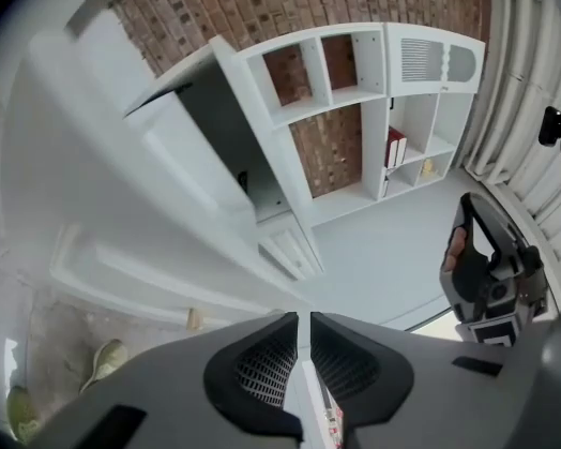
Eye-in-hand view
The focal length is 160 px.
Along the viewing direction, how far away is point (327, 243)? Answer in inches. 49.6 inches
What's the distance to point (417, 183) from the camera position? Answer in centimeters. 90.5 centimeters
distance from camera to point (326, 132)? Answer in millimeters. 893 millimeters
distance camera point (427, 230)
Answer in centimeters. 99.4 centimeters
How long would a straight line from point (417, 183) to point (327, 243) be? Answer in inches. 32.6 inches
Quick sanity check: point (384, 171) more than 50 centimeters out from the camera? Yes
